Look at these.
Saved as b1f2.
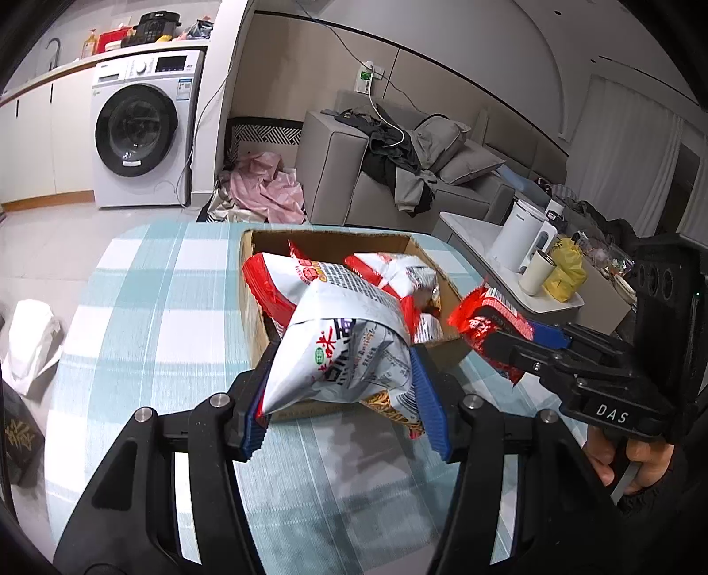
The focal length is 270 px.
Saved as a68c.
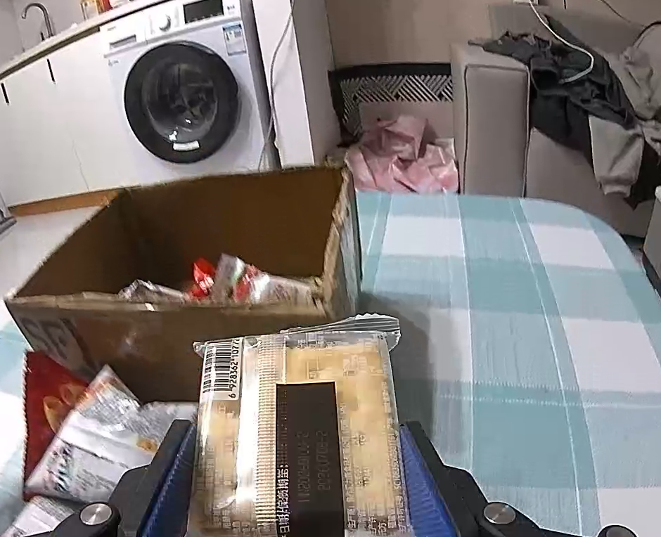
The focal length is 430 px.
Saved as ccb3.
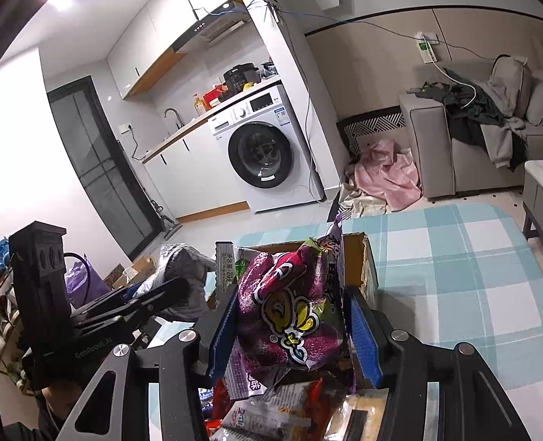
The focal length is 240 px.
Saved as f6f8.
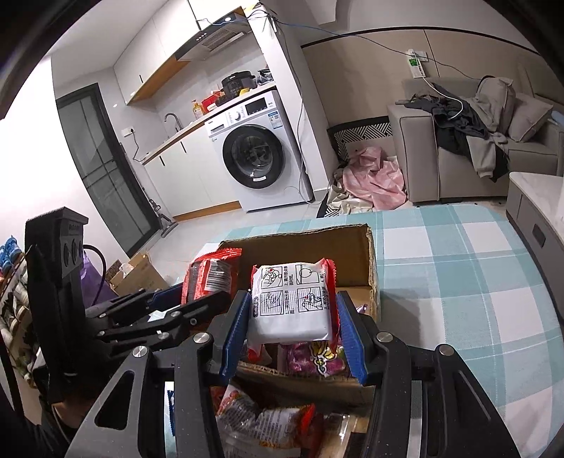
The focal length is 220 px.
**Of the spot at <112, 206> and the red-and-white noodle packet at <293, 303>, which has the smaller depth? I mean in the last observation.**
The red-and-white noodle packet at <293, 303>.

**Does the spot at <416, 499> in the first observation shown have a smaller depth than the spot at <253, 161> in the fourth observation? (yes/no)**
Yes.

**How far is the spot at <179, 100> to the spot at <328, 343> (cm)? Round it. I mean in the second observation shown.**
163 cm.

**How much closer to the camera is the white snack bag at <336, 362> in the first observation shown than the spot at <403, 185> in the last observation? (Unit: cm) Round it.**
113 cm.

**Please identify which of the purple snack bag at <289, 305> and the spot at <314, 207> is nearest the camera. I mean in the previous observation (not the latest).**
The purple snack bag at <289, 305>.

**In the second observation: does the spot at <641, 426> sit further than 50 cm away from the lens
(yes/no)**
No.

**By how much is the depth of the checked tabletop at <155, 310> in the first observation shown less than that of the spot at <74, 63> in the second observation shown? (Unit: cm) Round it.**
121 cm.

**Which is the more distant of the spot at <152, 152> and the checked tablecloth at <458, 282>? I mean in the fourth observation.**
The spot at <152, 152>.

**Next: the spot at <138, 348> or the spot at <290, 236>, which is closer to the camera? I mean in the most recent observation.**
The spot at <138, 348>.

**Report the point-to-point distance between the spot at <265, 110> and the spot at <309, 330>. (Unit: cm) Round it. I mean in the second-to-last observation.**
148 cm.

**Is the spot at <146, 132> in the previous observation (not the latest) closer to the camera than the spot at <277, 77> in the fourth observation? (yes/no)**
No.

